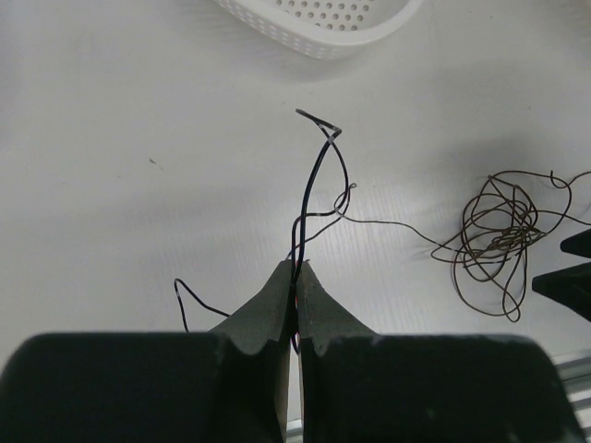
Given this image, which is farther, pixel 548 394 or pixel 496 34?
pixel 496 34

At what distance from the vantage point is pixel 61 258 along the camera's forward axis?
33.2 cm

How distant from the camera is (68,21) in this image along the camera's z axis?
334 millimetres

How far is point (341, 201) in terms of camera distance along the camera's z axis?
1.164ft

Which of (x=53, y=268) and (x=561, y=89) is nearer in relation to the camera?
(x=53, y=268)

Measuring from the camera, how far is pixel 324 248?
353 mm

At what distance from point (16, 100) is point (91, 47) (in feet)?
0.276

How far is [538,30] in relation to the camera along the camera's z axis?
373 millimetres

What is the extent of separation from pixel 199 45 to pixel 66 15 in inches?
4.85

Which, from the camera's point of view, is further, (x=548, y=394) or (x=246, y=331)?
(x=246, y=331)

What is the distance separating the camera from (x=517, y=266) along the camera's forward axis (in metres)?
0.371

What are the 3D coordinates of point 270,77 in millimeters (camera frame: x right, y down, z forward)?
(-27, -144, 349)

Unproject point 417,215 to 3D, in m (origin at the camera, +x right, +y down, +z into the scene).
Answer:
(0.120, -0.012, 0.362)

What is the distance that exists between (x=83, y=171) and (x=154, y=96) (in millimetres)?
96

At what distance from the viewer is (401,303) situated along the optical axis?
0.361 metres

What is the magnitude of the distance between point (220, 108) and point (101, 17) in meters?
0.139

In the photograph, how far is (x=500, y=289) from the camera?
370 millimetres

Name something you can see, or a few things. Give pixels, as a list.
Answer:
- thin black cable (315, 175)
